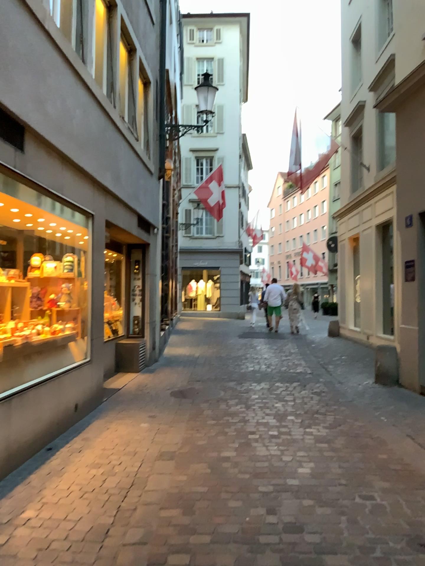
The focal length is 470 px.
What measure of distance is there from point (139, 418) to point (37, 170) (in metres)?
2.66

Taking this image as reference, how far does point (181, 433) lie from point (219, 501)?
1464 millimetres

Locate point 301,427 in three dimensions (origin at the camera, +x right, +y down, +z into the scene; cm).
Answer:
(87, 146, 461)

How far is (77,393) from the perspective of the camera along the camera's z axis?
16.3 feet

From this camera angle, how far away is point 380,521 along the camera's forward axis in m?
2.75

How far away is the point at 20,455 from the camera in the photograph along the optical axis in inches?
142

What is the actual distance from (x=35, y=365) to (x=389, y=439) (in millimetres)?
3201

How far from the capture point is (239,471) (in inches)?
138

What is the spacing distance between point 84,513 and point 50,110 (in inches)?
121

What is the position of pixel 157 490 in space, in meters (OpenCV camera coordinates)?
(-0.36, 1.43, 3.17)

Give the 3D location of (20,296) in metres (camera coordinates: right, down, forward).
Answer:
(-1.79, 0.18, 4.43)

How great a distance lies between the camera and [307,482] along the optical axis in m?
3.30

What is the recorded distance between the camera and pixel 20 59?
11.2 ft

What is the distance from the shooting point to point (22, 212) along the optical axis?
437cm

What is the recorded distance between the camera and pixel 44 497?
302 cm

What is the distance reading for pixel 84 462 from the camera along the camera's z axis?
3643 mm
